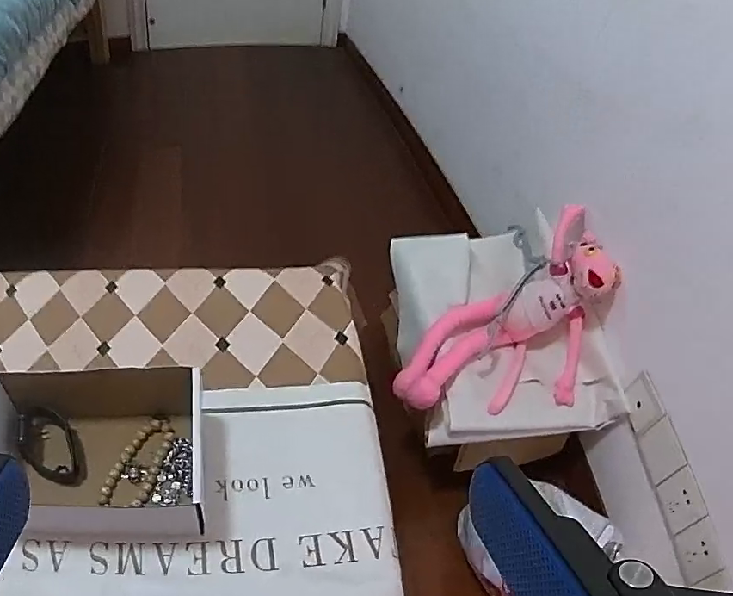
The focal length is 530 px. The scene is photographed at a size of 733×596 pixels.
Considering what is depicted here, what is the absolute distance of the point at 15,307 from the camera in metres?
0.49

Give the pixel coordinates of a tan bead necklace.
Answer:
(132,462)

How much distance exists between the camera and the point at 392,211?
1.49m

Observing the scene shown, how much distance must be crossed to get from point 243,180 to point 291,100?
1.838ft

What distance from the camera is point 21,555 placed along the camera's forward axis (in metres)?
0.32

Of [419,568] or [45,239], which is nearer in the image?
[419,568]

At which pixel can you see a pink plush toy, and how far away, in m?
(518, 317), 0.909 m

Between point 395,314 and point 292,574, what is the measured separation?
0.71 metres

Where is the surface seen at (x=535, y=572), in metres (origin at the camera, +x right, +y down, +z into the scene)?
(0.033, 0.049, 0.085)

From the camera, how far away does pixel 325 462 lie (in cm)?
45.1

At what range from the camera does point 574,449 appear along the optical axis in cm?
96.0

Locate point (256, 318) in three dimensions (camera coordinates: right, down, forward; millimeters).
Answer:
(-114, 21, 545)

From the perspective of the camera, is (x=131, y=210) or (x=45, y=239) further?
(x=131, y=210)

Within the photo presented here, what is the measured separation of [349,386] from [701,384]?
0.54 m

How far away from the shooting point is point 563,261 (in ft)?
2.89

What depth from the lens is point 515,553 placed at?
0.09 meters

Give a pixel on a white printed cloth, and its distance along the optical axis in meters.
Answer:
(295, 540), 0.397 meters

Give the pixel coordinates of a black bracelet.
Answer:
[48, 443]

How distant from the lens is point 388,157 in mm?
1684

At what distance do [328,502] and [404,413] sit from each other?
61.7 cm

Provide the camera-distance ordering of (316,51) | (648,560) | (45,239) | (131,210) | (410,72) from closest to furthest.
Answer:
(648,560)
(45,239)
(131,210)
(410,72)
(316,51)
